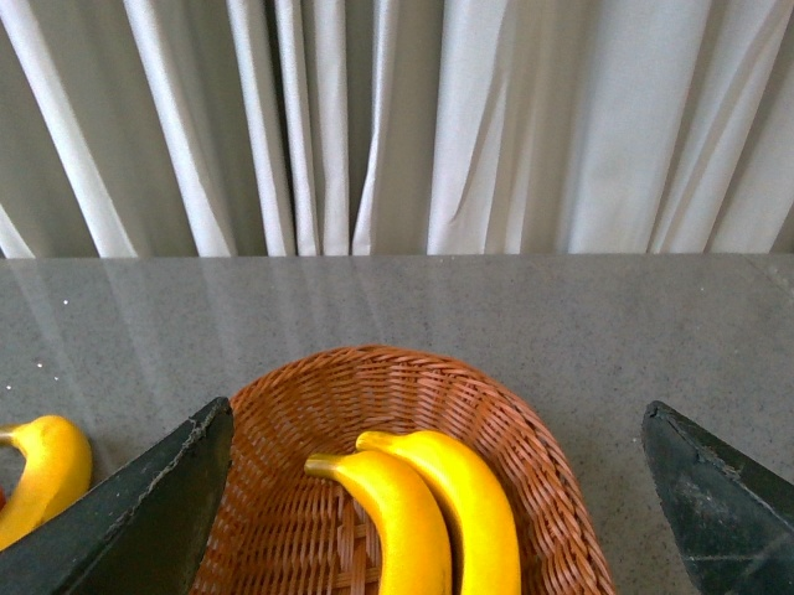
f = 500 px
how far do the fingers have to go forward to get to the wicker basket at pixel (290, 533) 11.7 cm
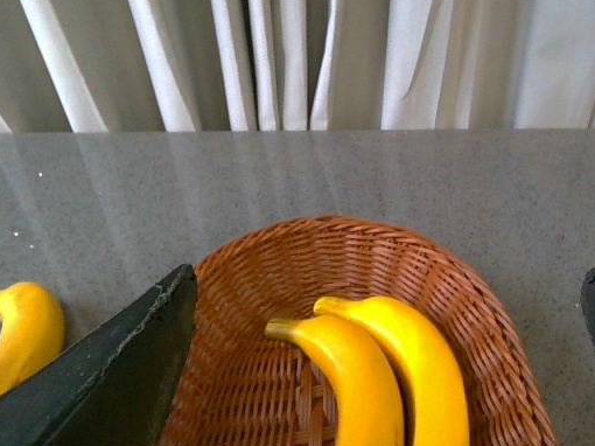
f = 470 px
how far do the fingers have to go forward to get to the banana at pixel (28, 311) 16.7 cm
